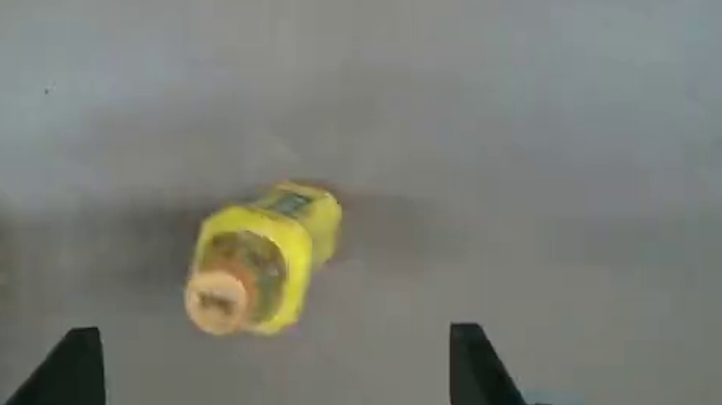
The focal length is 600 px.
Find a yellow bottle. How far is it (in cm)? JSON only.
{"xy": [262, 248], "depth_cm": 29.7}
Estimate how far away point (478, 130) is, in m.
0.457
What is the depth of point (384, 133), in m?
0.468
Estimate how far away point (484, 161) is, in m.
0.456
